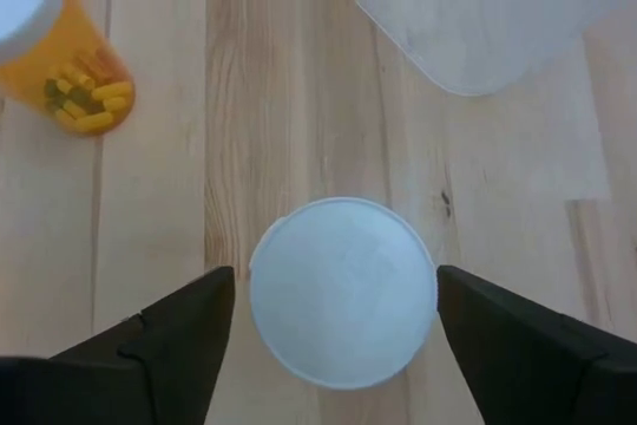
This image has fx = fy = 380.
the pill bottle seen at x=30, y=45 side relative to gripper (left/right)	Left.
